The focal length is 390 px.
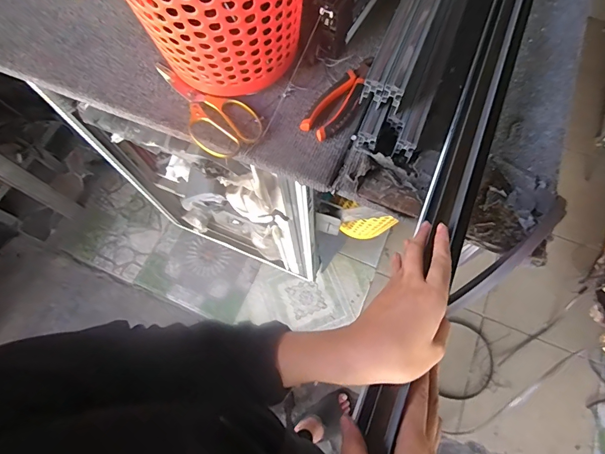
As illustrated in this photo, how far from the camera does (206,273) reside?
145.2cm

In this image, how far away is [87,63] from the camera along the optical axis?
21.54 inches

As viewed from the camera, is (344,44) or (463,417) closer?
(344,44)

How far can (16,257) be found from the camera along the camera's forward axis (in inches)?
57.04

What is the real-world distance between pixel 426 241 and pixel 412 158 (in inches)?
5.48

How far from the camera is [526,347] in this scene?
1.359 m

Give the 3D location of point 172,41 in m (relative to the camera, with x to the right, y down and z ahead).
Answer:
(-0.143, -0.206, 0.418)

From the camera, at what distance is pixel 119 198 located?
60.95 inches

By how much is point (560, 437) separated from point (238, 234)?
123.7cm

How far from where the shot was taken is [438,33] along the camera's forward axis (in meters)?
0.497

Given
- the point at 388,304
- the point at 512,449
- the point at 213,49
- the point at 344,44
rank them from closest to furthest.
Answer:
1. the point at 388,304
2. the point at 213,49
3. the point at 344,44
4. the point at 512,449

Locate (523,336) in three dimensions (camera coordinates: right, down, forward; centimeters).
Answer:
(75.5, 36.4, 137.2)

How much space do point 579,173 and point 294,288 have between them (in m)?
1.204

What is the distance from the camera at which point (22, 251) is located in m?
1.448

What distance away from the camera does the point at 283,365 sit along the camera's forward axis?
0.338 meters

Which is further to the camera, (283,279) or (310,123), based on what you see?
(283,279)

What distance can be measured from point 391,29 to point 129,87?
0.360 m

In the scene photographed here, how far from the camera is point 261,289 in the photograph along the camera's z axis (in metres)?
1.450

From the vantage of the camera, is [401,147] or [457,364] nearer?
[401,147]

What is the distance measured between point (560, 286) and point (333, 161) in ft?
4.347

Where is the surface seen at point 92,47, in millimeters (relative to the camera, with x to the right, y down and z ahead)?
(-304, -263, 554)

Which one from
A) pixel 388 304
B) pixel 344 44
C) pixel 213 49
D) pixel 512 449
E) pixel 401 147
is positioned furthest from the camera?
pixel 512 449

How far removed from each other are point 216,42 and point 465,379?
54.48 inches
